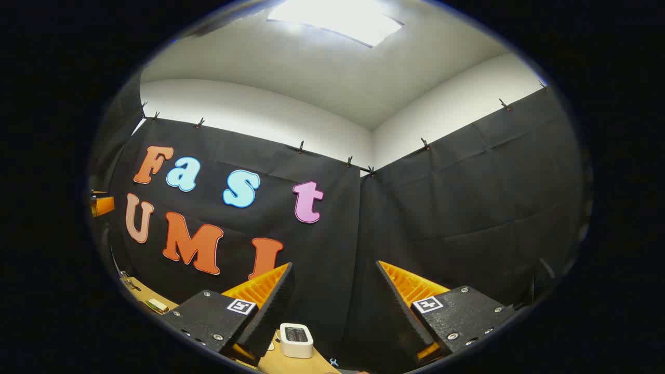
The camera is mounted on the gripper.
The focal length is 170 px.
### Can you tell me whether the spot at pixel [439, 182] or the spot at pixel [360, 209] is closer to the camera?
In the depth comparison of the spot at pixel [439, 182] and the spot at pixel [360, 209], the closer one is the spot at pixel [439, 182].

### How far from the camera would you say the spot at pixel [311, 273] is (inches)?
The range from the camera to the spot at pixel [311, 273] is 29.2 inches.

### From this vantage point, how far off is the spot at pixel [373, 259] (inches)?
Measured from the camera, the spot at pixel [373, 259] is 32.2 inches away.

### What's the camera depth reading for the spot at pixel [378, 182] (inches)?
Measured from the camera, the spot at pixel [378, 182] is 41.5 inches away.

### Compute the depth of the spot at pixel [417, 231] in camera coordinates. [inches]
Relative to the camera, the spot at pixel [417, 231] sits at a depth of 26.7 inches.

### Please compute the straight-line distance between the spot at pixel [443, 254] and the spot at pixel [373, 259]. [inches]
In the real scene, the spot at pixel [443, 254] and the spot at pixel [373, 259] are separated by 15.7 inches, point to point.

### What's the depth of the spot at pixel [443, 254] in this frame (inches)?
Looking through the camera, the spot at pixel [443, 254] is about 20.4 inches away.

